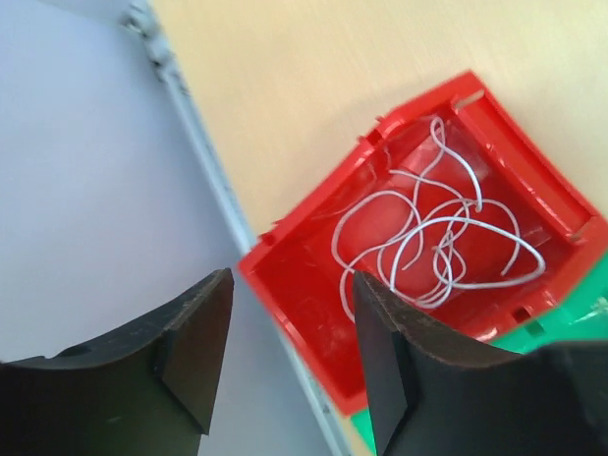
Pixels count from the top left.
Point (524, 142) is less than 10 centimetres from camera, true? Nope
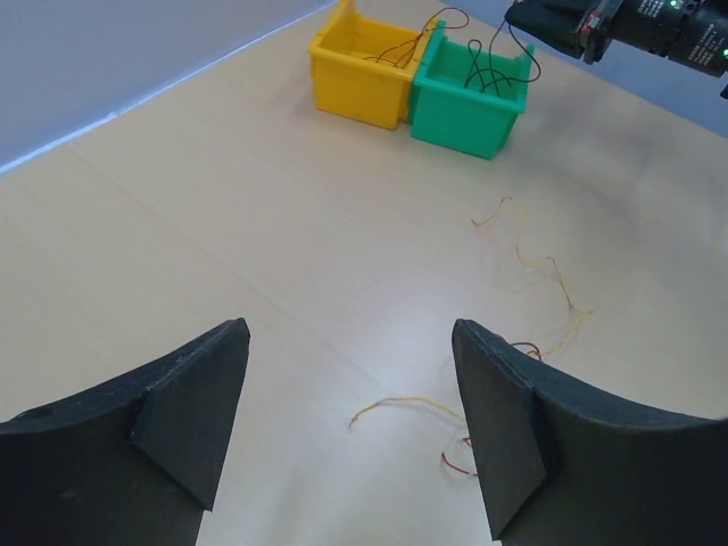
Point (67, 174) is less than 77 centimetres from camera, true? Yep
